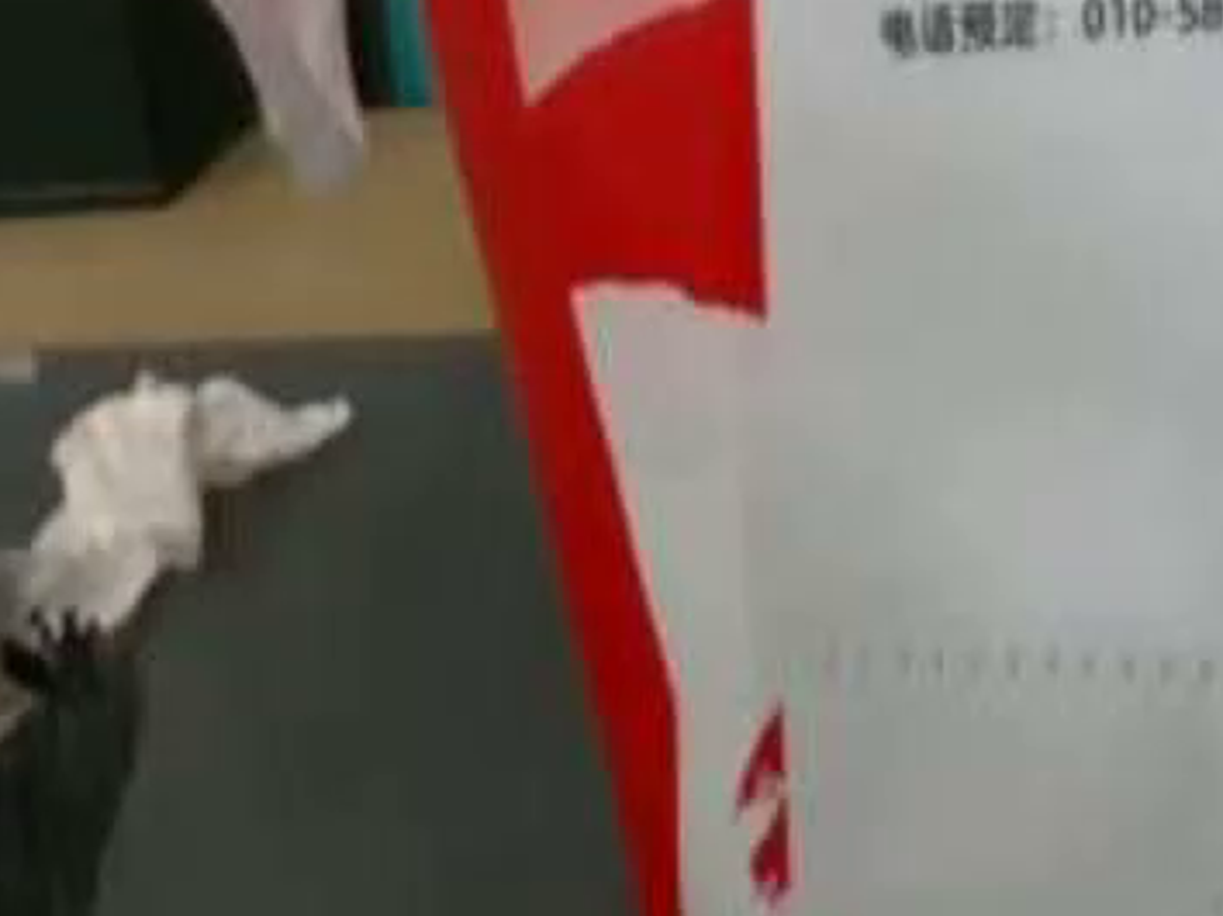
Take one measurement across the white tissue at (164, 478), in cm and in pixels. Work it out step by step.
True size: about 4.6 cm
Edge pixels: (95, 404), (203, 521)
Size in the image = sqrt((203 - 95)^2 + (521 - 404)^2) = 159 px
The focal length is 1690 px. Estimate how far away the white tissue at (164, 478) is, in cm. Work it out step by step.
Depth = focal length * true size / size in the image = 1690 * 4.6 / 159 = 48.9 cm
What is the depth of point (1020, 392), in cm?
21.2
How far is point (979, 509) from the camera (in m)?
0.22
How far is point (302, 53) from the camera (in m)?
0.30
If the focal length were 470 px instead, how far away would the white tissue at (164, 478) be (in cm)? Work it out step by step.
Depth = focal length * true size / size in the image = 470 * 4.6 / 159 = 13.6 cm
